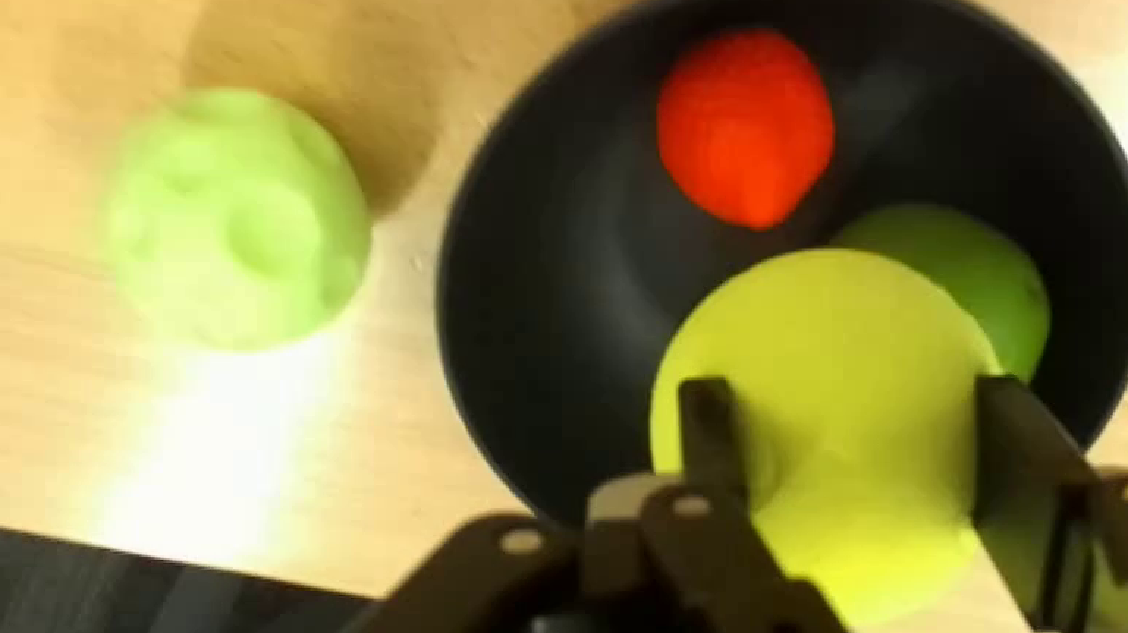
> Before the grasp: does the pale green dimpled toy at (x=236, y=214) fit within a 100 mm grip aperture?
Yes
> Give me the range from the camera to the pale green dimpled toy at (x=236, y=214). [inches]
9.9 in
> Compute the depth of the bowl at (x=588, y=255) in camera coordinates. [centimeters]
30.7 cm
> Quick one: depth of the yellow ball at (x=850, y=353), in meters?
0.168 m
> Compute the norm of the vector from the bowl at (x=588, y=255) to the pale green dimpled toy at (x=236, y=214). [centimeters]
9.4 cm
